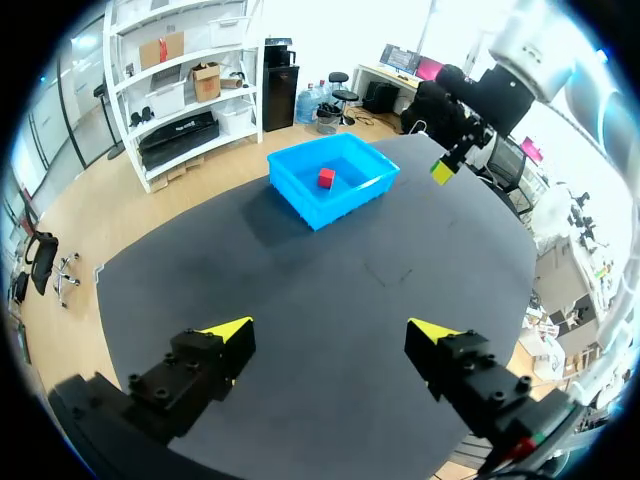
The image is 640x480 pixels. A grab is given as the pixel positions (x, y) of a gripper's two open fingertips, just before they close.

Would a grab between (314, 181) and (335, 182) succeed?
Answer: Yes

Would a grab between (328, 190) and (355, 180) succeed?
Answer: No

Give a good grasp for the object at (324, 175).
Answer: [[313, 180], [336, 184]]

